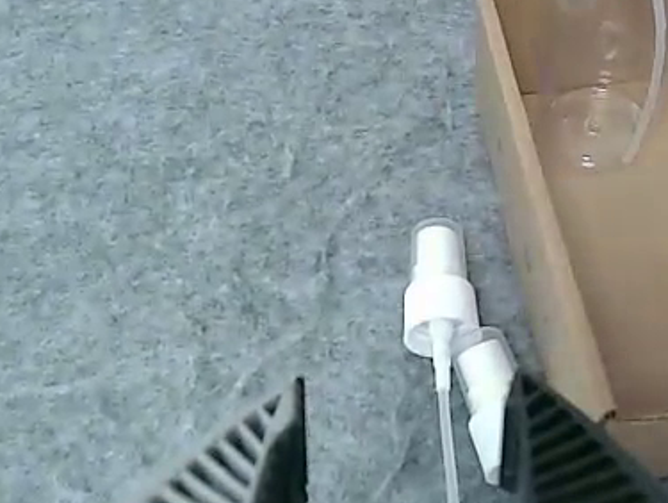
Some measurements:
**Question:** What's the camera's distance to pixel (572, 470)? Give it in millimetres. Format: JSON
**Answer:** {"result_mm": 101}

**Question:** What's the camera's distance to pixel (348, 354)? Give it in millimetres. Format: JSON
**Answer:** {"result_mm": 254}

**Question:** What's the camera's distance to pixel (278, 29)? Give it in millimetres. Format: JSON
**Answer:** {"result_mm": 348}

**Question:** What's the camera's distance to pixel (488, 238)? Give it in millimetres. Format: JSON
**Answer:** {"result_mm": 272}

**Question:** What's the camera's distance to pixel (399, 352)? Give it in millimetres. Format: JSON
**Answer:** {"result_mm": 252}

